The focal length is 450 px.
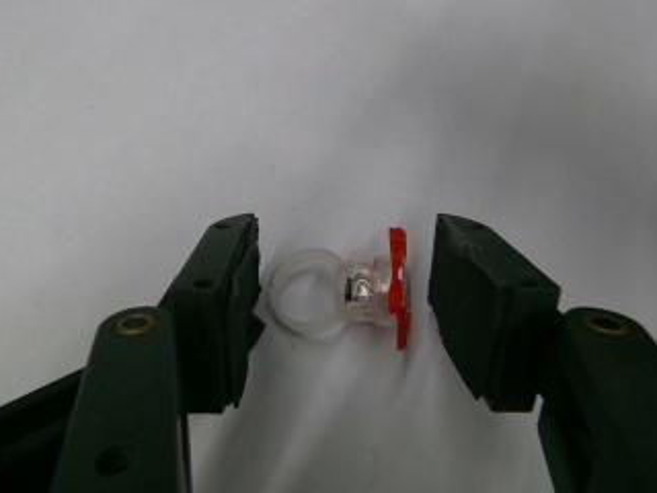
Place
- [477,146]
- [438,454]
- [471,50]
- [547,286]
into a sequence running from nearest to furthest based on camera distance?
[547,286], [438,454], [477,146], [471,50]

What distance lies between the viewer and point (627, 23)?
0.212 m

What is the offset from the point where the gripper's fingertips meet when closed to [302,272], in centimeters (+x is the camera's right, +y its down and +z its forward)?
(-1.3, -0.1, 0.2)

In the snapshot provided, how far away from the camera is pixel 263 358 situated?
0.103 m

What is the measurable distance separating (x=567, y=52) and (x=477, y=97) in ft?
0.199

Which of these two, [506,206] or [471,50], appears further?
[471,50]

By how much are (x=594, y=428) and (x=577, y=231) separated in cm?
9.8

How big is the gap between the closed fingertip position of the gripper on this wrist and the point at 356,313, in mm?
13

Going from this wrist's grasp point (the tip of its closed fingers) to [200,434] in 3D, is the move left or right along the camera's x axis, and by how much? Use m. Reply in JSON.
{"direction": "left", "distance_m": 0.033}

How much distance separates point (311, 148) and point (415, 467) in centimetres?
9.2

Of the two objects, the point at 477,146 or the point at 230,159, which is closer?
the point at 230,159

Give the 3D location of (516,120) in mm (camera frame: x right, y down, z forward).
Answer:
(68, -46, 162)

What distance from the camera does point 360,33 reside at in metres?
0.172

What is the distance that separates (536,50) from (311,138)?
0.115 metres

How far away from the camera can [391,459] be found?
0.097m

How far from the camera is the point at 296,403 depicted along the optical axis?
99 mm

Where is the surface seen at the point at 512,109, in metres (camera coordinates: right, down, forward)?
(0.067, -0.050, 0.165)

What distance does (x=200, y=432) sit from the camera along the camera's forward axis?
93 mm

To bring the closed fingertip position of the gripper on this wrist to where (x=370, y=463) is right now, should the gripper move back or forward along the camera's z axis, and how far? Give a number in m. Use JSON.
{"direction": "back", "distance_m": 0.018}

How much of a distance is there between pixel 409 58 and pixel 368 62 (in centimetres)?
1.7

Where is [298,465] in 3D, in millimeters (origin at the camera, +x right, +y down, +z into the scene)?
(-6, 46, 93)

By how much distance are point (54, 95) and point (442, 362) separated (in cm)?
13.5

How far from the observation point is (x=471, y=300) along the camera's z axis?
3.28 inches

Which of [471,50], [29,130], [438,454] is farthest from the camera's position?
[471,50]

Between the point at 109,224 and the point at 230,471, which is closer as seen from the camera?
the point at 230,471

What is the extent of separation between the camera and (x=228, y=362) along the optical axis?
7.1 cm

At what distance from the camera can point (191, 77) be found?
0.477 feet
